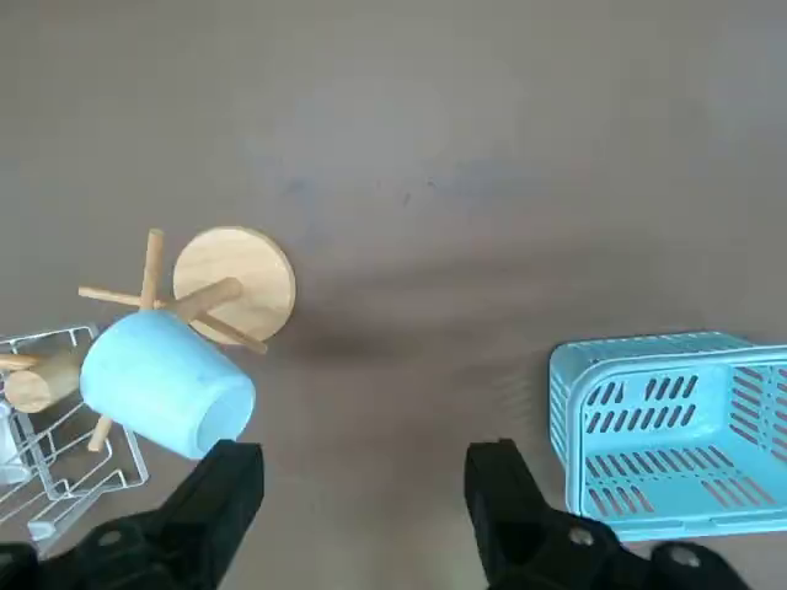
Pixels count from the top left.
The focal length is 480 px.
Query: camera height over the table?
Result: approximately 59.3 cm
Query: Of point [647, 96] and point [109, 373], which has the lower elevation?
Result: point [647, 96]
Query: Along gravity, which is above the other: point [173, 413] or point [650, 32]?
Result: point [173, 413]
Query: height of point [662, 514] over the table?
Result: approximately 12.7 cm
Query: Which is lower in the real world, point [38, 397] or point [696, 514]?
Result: point [696, 514]
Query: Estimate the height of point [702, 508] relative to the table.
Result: approximately 12.3 cm
